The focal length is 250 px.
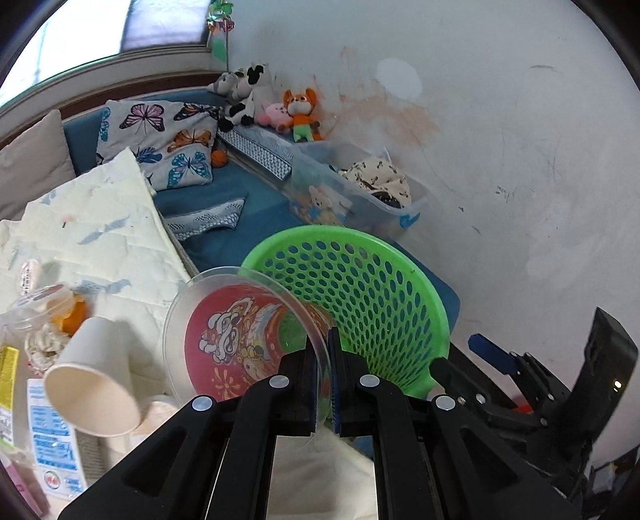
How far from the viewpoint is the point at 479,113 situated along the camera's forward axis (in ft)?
1.731

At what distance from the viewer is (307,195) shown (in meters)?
0.796

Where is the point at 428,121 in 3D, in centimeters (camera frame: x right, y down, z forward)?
(37.0, -51.0, 66.1)

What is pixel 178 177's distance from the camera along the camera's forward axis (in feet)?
2.717

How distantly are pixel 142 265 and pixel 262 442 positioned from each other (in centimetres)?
27.5

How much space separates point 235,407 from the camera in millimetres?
72

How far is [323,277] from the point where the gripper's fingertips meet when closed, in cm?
29.0

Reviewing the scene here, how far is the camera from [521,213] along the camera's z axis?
576mm

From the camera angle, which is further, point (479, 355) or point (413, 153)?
point (413, 153)

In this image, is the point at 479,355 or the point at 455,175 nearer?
the point at 479,355

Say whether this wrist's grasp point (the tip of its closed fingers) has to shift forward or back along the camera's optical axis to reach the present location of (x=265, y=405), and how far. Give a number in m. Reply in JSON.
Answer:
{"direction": "back", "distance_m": 0.064}

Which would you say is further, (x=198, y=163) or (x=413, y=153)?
(x=198, y=163)

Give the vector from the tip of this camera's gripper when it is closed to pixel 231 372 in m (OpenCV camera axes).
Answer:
(-0.053, 0.026, 0.004)

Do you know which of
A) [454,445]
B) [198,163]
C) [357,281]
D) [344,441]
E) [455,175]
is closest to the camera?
[454,445]

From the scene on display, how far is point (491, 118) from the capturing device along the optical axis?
0.511 m

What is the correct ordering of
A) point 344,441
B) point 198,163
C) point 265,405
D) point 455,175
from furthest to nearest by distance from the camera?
point 198,163 > point 455,175 > point 344,441 > point 265,405

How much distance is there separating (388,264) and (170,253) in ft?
1.022

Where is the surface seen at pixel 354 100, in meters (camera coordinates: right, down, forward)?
(0.138, -0.679, 0.795)

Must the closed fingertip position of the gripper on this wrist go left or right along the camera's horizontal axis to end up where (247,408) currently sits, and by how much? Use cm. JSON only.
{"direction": "left", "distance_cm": 2.2}

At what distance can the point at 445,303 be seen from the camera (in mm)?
781

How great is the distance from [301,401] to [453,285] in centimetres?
93.8

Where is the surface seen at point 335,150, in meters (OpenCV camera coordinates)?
(0.068, -0.498, 0.923)

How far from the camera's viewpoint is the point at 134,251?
24.6 centimetres

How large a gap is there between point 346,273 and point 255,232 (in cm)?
45.8

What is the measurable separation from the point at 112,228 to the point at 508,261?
1.038 m

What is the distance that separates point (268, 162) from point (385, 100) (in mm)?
525

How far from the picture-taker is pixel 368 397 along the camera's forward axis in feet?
0.239
